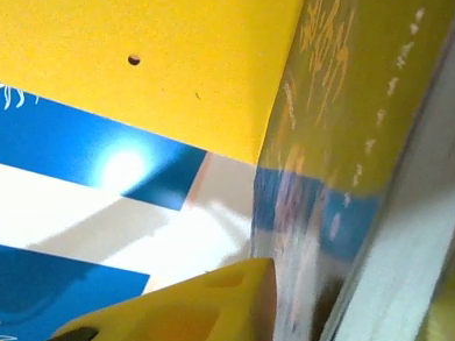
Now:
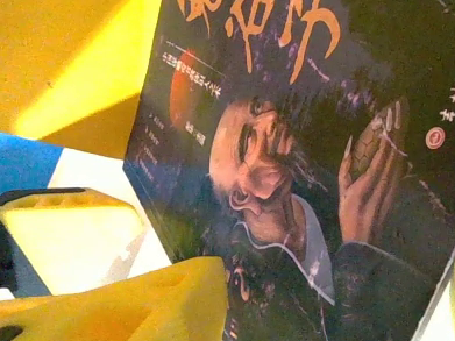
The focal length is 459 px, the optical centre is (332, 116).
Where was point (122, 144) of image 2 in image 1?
[255, 151]
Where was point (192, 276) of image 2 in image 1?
on the gripper
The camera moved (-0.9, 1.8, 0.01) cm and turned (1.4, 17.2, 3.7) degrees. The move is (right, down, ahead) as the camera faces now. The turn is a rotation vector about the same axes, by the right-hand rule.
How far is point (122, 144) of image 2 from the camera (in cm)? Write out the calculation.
Match in image 1: (255, 151)
Lens distortion: small
Without the rotation = (255, 151) rotated by (-1.4, -17.2, -3.7) degrees = (104, 177)
Disparity in y = 177 - 144 = 33 px
Pixels from centre = 177 - 116 = 61 px
Depth = (focal length * move down - pixels from centre * move ahead) / disparity = (459 * 1.8 - 61 * 0.01) / 33 = (826.2 - 0.61) / 33 = 825.59 / 33 = 25.0 cm
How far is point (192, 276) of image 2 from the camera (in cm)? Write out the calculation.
Match in image 1: it moves with the camera, so can't triangulate
Estimated depth ~ 8.0 cm
